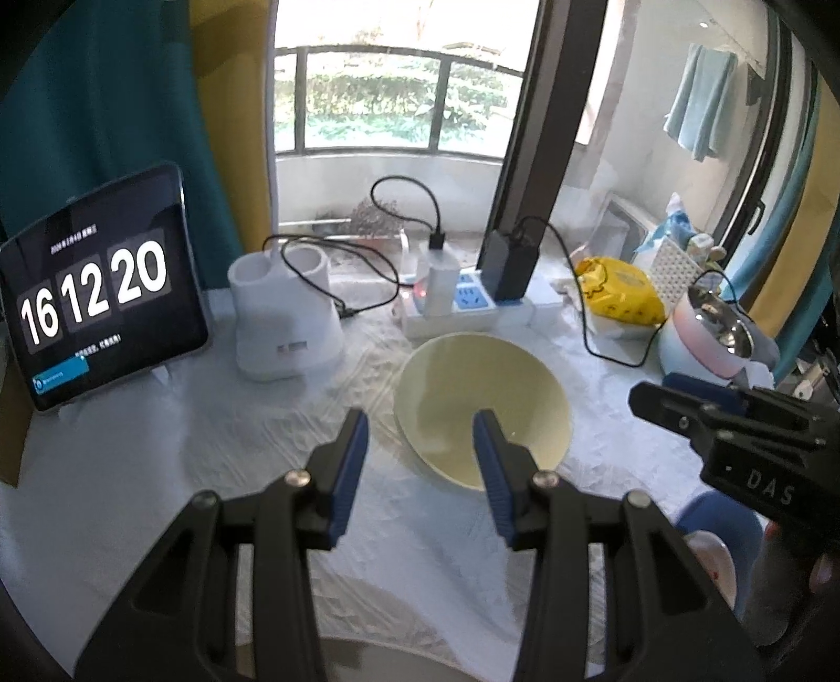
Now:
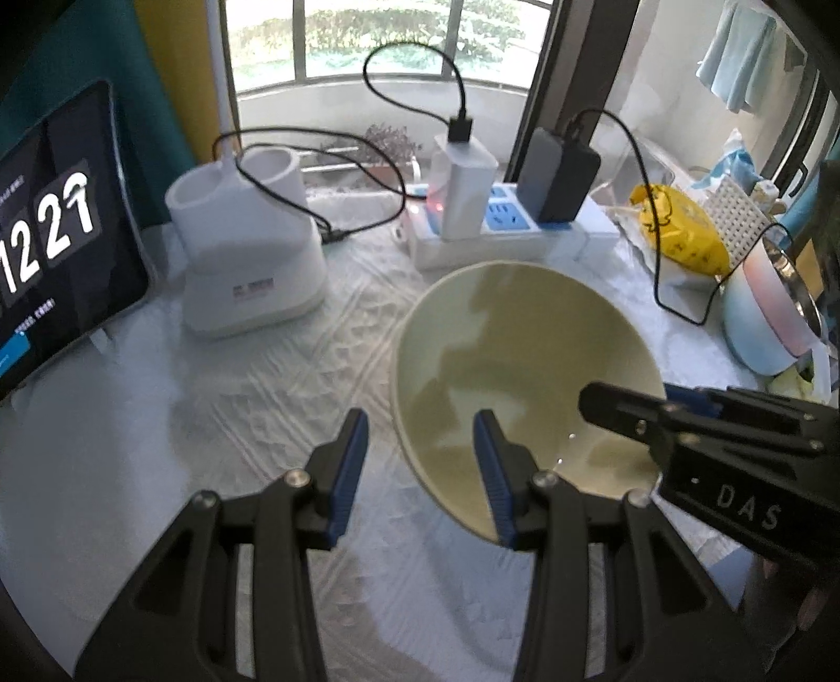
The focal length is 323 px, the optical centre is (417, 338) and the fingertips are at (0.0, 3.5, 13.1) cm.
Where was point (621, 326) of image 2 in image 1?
[549, 379]
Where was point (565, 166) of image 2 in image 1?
[511, 261]
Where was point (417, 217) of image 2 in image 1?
[407, 301]
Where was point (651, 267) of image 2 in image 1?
[590, 326]
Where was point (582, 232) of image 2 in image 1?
[530, 305]
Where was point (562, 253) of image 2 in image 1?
[514, 322]
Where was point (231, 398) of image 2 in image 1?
[278, 422]
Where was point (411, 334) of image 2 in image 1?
[404, 382]
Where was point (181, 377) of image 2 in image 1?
[235, 407]
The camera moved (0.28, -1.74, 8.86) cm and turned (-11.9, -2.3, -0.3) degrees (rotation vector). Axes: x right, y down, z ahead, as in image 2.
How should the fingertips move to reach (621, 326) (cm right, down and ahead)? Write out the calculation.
In image 1: (549, 379)
Lens distortion: too large to triangulate
Depth ≈ 12.8 cm
Right of the camera ≈ 9.5 cm
Down from the camera ≈ -0.6 cm
Offset = (right, down, depth) − fingertips = (9.5, -0.6, 12.8) − (0.0, 3.5, 13.1) = (9.5, -4.1, -0.3) cm
Is that point where the fingertips would close? no
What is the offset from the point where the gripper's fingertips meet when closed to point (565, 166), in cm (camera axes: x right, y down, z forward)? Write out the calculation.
In image 1: (511, 261)
Lens distortion: too large to triangulate
Depth ≈ 17.7 cm
Right of the camera ≈ 9.9 cm
Down from the camera ≈ -11.5 cm
Offset = (right, down, depth) − fingertips = (9.9, -11.5, 17.7) − (0.0, 3.5, 13.1) = (9.9, -15.0, 4.6) cm
Is that point where the fingertips would close? no
